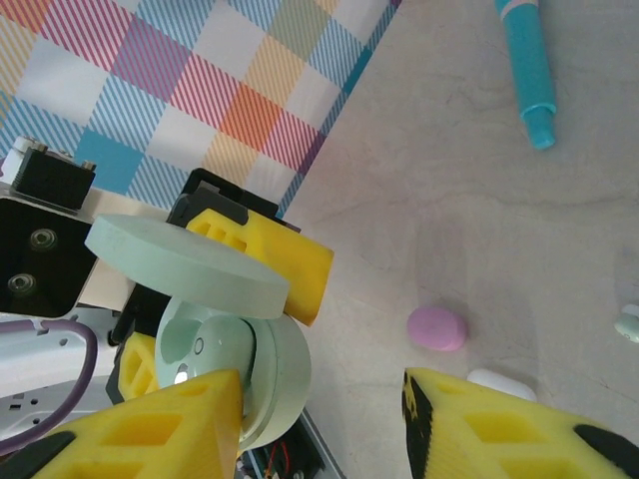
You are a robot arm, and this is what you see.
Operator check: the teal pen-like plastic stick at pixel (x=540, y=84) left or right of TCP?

right

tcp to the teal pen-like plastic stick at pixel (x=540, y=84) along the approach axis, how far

around 13.5 inches

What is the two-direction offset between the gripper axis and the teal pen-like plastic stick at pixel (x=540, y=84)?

8.6 inches right, then 1.7 inches up

